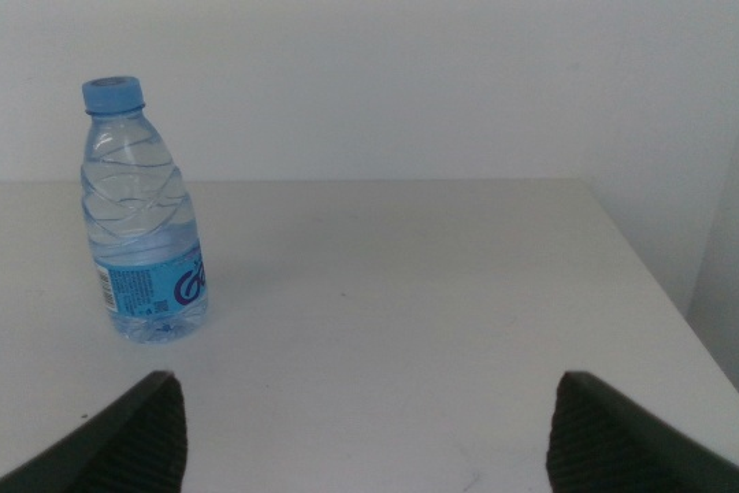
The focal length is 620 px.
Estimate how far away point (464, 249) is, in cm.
51.1
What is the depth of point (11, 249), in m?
0.53
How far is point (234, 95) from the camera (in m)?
0.62
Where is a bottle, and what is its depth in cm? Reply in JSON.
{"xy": [144, 212], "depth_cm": 36.4}
